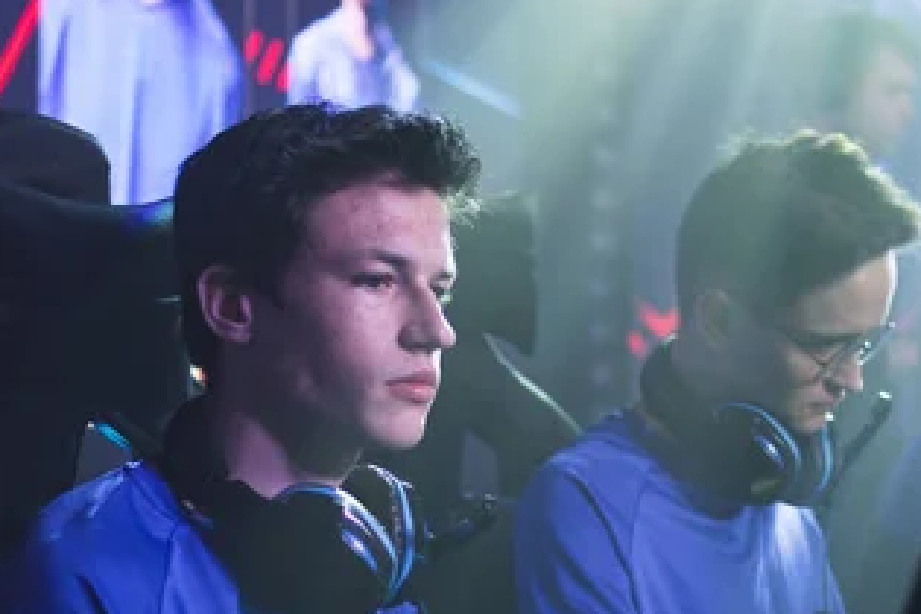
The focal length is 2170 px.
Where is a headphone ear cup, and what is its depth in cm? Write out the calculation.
Location: (320, 559)
Opposite edges: (258, 530), (390, 592)
Span in pixels = sqrt((390 - 258)^2 + (592 - 530)^2) = 146 px
Physical span: about 10.1 cm
Depth = focal length * physical span / span in pixels = 2170 * 10.1 / 146 = 150.1 cm
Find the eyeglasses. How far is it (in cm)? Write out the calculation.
Location: (840, 346)
Opposite edges: (776, 331), (884, 343)
Span in pixels = sqrt((884 - 776)^2 + (343 - 331)^2) = 109 px
Physical span: about 9.9 cm
Depth = focal length * physical span / span in pixels = 2170 * 9.9 / 109 = 197.1 cm
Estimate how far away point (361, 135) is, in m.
1.653
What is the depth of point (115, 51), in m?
2.229
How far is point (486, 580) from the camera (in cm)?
180.8
